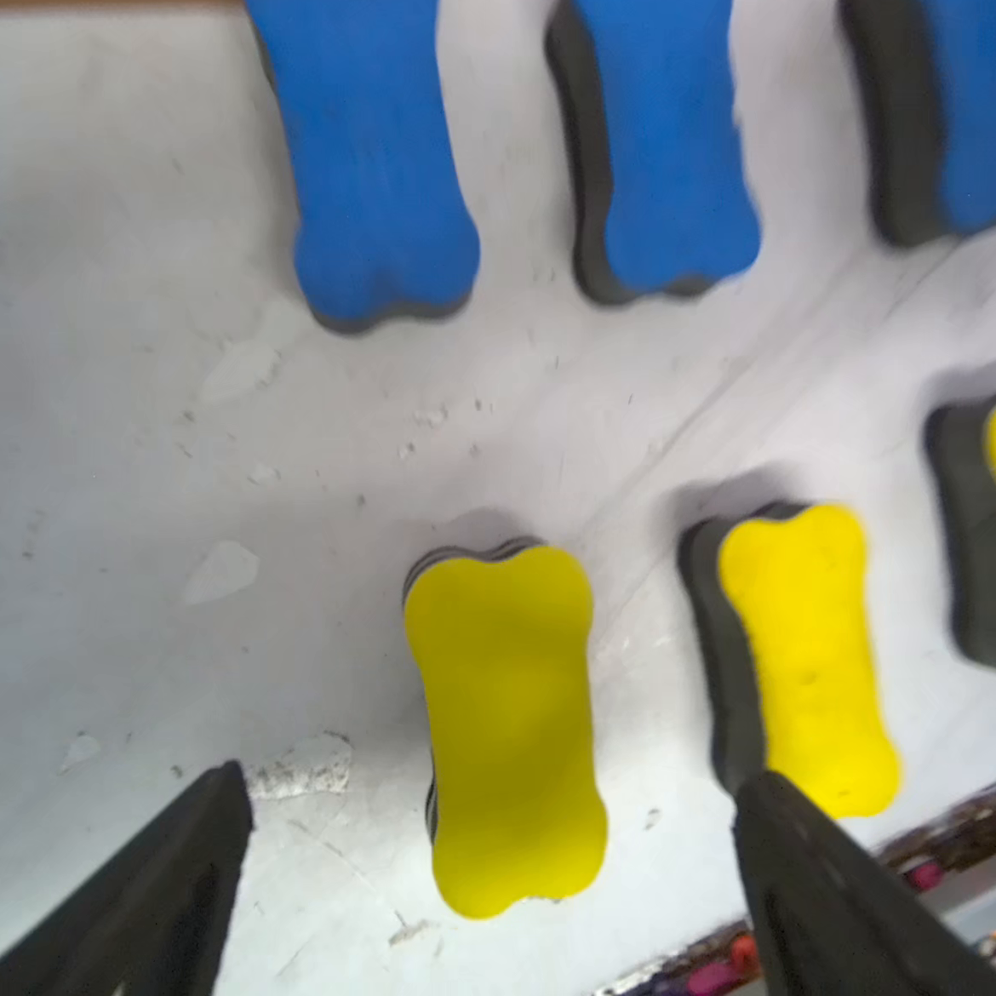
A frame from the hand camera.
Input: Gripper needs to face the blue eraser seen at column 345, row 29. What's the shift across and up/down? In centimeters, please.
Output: left by 3 and up by 11
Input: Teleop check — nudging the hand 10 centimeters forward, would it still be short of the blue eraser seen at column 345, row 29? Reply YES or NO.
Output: NO
